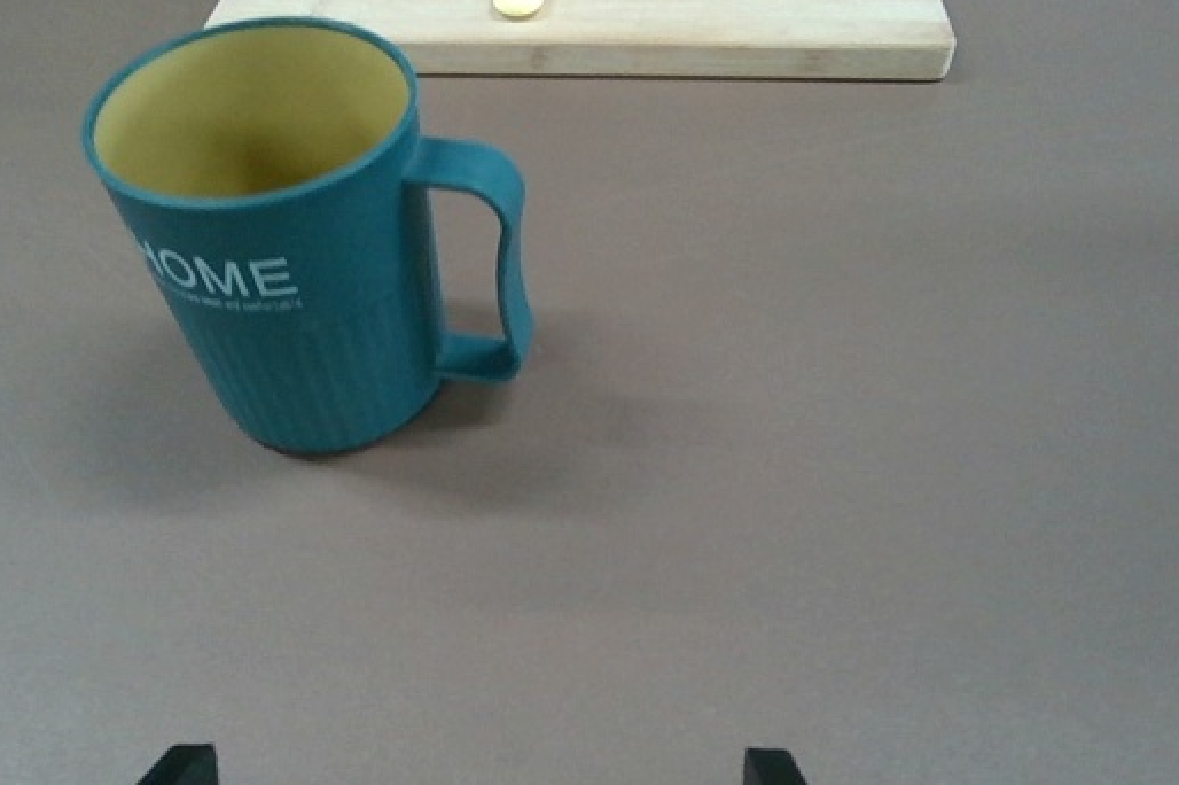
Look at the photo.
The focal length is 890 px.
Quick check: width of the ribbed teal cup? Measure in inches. 3.5 in
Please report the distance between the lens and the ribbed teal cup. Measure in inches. 8.3 in
